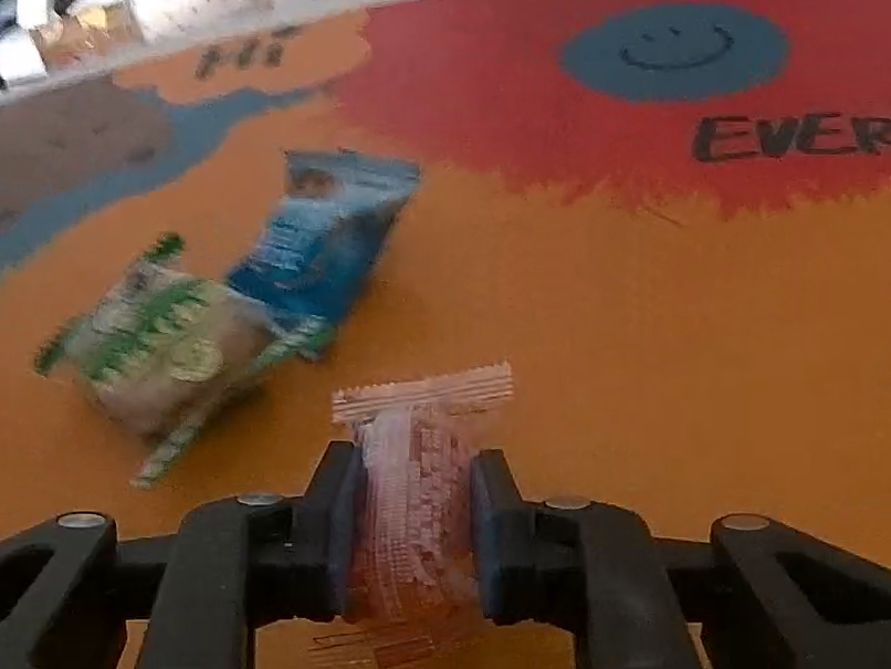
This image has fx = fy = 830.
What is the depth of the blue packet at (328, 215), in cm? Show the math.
Physical size ≈ 5.6 cm
Edge pixels: (276, 320), (360, 154)
Apparent size = √((360 − 276)² + (320 − 154)²) = 186 px
Distance = focal length × physical size / apparent size = 830 × 5.6 / 186 = 25.0 cm
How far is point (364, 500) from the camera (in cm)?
12.1
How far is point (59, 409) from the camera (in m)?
0.241
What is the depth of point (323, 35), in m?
0.420
